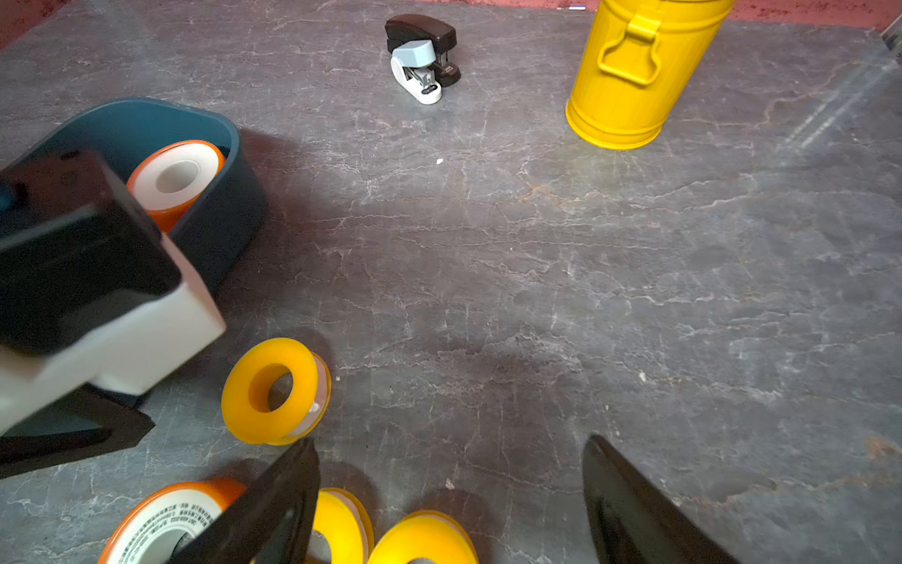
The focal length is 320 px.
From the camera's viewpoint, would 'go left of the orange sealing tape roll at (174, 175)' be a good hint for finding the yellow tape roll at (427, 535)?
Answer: No.
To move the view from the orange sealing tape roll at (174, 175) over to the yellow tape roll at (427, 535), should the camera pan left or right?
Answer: Right.
